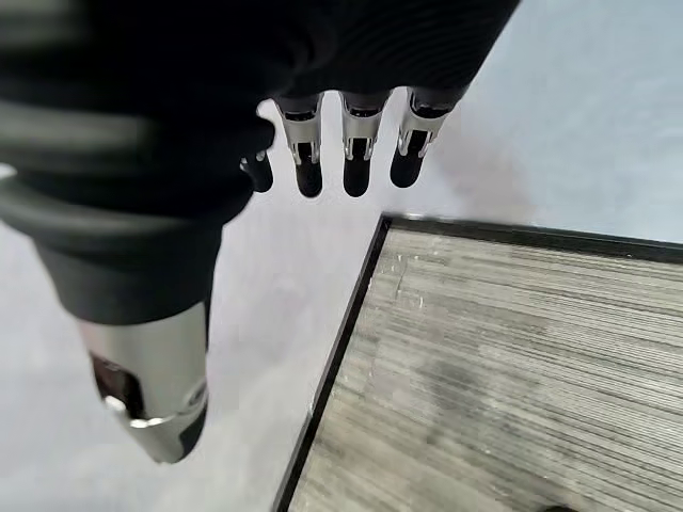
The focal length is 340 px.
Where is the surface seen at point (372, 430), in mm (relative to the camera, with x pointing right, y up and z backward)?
(95, -315, -670)

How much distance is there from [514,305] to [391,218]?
0.291 meters

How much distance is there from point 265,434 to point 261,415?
1.58 inches

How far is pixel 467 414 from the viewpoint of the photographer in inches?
24.13

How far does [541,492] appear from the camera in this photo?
534 millimetres

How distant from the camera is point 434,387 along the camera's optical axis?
652 millimetres

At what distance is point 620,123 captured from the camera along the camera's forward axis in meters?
0.342

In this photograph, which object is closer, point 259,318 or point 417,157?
point 417,157

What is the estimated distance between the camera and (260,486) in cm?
57.0

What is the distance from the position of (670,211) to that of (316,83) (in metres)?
0.555

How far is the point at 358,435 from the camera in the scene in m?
0.678

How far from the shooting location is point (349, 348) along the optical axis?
744 millimetres

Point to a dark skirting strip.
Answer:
(342, 351)

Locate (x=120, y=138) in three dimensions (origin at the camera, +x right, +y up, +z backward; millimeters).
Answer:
(-29, 19, -47)

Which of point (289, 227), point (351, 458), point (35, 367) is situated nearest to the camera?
point (35, 367)

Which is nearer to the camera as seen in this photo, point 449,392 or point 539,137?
point 539,137

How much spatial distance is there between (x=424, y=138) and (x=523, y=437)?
2.046 ft

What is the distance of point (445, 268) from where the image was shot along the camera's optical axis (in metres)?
0.725
